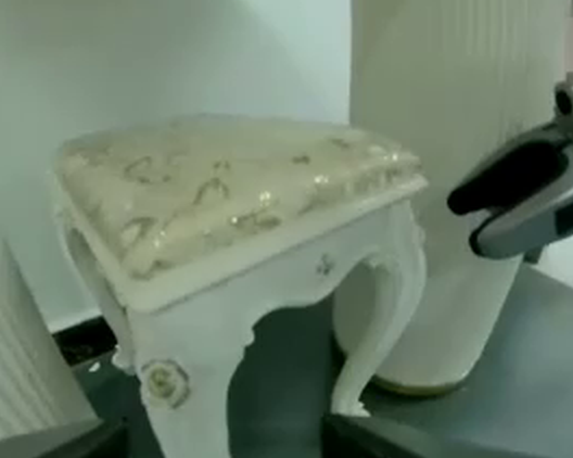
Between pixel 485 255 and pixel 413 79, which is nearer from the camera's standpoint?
pixel 485 255

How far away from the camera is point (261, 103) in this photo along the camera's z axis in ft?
2.036

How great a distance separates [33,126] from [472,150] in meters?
0.564

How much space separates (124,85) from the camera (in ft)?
1.478

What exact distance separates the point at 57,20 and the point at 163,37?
0.164 metres

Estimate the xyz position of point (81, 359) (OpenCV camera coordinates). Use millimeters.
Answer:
(-368, 235, 492)

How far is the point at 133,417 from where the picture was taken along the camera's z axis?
0.423 meters

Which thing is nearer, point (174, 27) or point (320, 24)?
point (174, 27)

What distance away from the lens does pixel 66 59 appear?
384 mm

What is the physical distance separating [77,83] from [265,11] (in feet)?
1.189

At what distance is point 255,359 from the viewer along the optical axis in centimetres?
54.1

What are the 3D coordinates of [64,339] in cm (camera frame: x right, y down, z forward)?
(-37.8, 18.8, 46.2)

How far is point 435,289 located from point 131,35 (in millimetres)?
566

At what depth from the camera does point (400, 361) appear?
1.536 feet

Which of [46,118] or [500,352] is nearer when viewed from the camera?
[46,118]

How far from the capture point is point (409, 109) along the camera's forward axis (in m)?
0.358

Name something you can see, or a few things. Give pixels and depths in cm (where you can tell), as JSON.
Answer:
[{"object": "stool", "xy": [244, 202]}, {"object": "round column", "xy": [456, 96], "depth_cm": 32.5}]

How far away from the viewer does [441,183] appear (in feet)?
1.193
